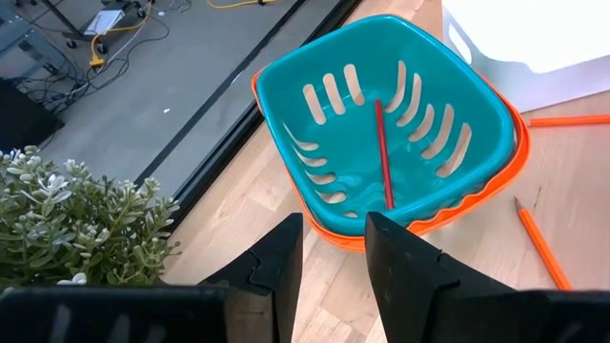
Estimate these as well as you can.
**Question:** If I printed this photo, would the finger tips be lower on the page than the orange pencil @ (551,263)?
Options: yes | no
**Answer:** no

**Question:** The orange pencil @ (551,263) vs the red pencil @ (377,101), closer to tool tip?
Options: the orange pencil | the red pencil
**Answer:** the orange pencil

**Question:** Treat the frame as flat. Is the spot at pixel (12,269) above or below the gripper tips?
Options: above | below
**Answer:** below

